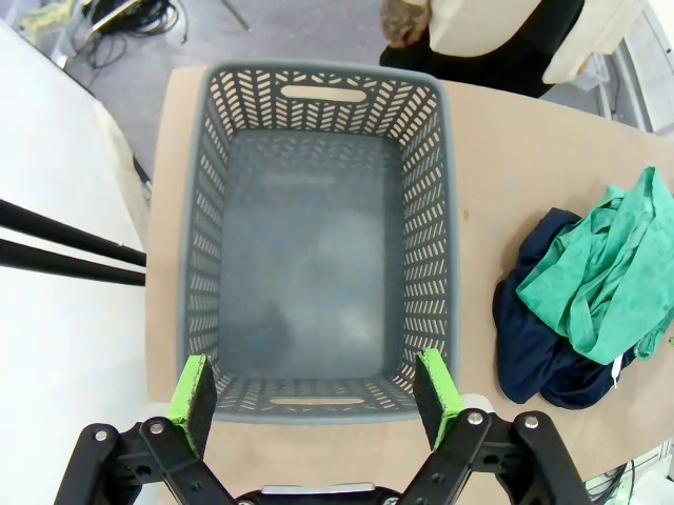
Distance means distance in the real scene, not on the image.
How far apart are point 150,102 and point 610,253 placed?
1546 millimetres

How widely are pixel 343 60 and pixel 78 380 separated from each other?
4.665 feet

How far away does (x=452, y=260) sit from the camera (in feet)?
1.020

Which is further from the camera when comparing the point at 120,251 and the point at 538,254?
the point at 120,251

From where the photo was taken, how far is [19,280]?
503mm

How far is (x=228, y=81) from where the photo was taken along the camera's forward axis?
326 mm

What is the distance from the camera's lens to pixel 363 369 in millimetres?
409

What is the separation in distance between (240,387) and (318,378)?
0.302 ft

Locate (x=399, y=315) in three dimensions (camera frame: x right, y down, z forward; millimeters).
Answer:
(70, 67, 420)

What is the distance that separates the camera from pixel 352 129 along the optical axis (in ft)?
1.419

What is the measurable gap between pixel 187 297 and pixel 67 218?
2.402ft

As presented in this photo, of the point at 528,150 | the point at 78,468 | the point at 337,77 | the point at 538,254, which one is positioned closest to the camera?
the point at 78,468

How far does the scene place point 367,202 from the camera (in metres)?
0.431

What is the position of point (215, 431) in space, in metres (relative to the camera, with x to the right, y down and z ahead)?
(-0.136, 0.198, 0.382)

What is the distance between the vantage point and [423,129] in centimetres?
37.1

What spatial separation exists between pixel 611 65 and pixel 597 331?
2274mm

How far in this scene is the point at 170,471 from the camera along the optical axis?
7.7cm

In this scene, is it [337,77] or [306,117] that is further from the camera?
[306,117]

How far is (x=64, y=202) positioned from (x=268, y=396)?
0.800m

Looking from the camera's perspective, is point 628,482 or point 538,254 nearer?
point 538,254

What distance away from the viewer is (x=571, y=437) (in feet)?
1.427

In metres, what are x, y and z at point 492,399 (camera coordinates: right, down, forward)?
(0.192, 0.179, 0.425)

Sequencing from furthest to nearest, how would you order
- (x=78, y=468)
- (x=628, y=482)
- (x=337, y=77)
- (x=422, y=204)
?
(x=628, y=482)
(x=422, y=204)
(x=337, y=77)
(x=78, y=468)
